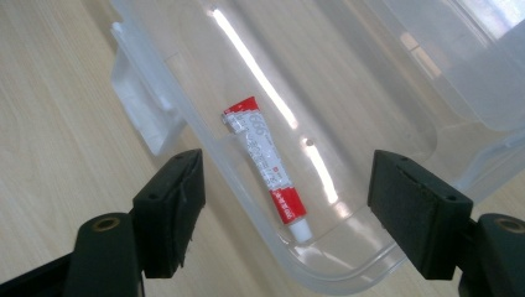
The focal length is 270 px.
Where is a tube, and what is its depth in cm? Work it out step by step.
Location: (243, 118)
Edge pixels: (236, 104), (304, 240)
Size in pixels = sqrt((304 - 236)^2 + (240 - 104)^2) = 152 px
True size ≈ 12.9 cm
Distance = focal length * true size / size in pixels = 270 * 12.9 / 152 = 22.9 cm
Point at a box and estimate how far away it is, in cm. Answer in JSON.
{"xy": [369, 79], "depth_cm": 25.3}
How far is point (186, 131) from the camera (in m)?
0.238
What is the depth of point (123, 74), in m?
0.189
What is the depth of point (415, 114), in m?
0.248
